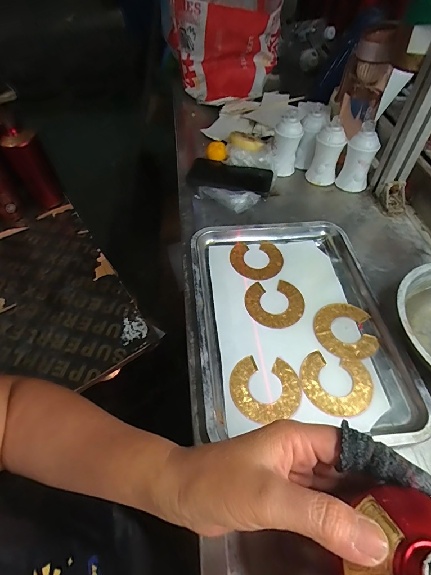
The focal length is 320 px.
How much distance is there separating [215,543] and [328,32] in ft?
4.13

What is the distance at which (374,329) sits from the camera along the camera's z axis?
42.9 centimetres

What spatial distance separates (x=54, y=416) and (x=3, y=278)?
55.8cm

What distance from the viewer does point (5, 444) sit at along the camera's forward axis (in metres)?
0.27

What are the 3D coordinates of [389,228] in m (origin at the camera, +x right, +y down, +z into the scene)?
(0.312, -0.106, 0.568)

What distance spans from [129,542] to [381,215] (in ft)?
2.07

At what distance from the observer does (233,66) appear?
80.1 centimetres

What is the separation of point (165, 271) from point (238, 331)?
43.02 inches

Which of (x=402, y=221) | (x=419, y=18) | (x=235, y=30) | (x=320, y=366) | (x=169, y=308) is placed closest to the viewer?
(x=320, y=366)

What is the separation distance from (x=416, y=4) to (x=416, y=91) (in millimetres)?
110

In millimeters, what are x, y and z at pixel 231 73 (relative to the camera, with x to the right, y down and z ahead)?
(41, -550, 815)

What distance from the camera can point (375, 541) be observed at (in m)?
0.15

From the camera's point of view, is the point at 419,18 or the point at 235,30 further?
the point at 235,30

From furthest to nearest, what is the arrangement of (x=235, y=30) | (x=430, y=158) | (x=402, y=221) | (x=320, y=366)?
(x=235, y=30)
(x=430, y=158)
(x=402, y=221)
(x=320, y=366)

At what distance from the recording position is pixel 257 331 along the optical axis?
1.412 ft

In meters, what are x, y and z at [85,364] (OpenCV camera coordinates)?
(-0.228, 0.136, 0.556)

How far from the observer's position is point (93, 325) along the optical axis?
0.60m

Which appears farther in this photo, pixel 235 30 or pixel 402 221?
pixel 235 30

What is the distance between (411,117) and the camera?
0.50m

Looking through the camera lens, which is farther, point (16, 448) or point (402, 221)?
point (402, 221)

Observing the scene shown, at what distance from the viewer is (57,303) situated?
64.3 cm

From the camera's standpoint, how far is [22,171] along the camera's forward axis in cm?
77.3

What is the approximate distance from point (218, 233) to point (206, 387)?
26.0 centimetres
